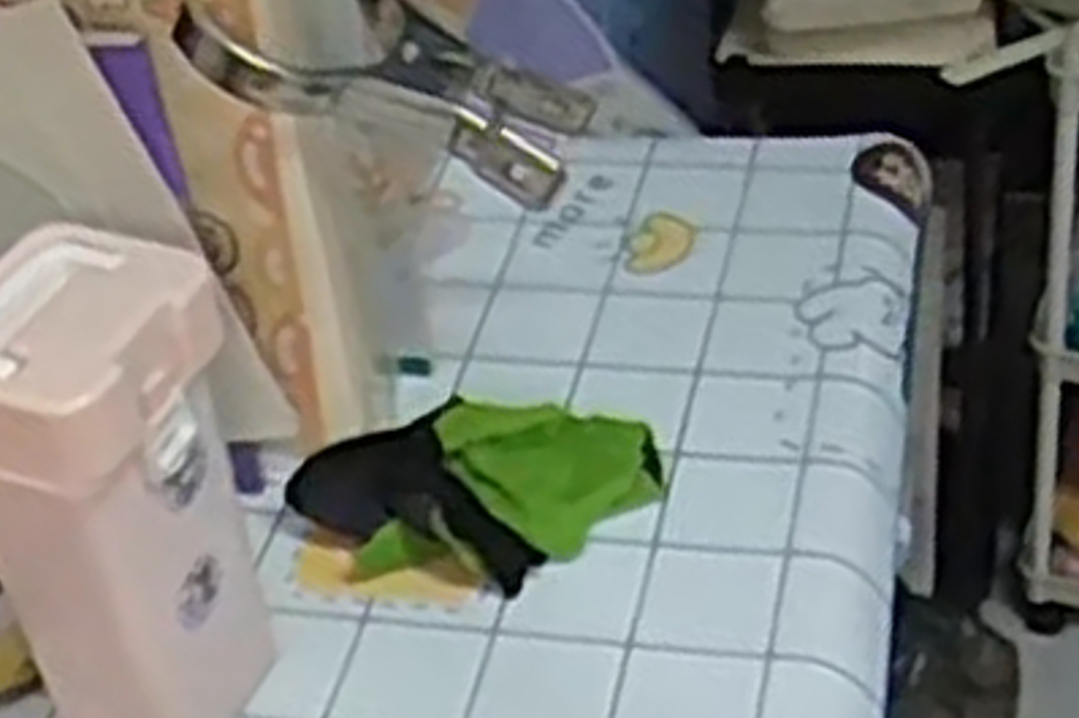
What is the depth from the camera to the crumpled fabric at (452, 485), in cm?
71.1
